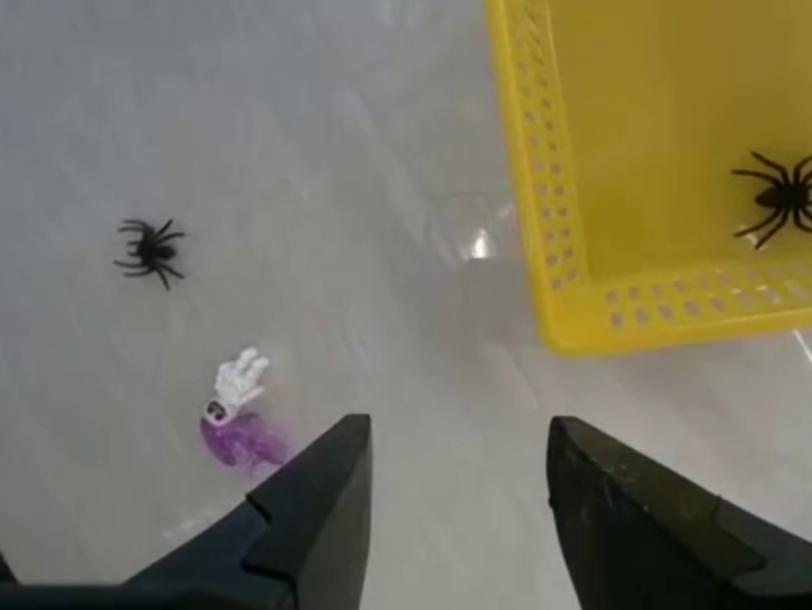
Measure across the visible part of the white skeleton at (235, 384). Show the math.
Actual size ~ 3.5 cm
Edge pixels: (204, 412), (266, 358)
Size in pixels = sqrt((266 - 204)**2 + (412 - 358)**2) = 82 px
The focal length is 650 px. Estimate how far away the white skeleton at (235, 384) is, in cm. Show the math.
Depth = focal length * actual size / size in pixels = 650 * 3.5 / 82 = 27.7 cm
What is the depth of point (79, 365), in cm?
29.2
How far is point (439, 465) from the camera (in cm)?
25.5
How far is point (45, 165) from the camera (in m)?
0.281
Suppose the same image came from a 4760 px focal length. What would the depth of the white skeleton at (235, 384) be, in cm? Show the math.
Depth = focal length * actual size / size in pixels = 4760 * 3.5 / 82 = 203.2 cm
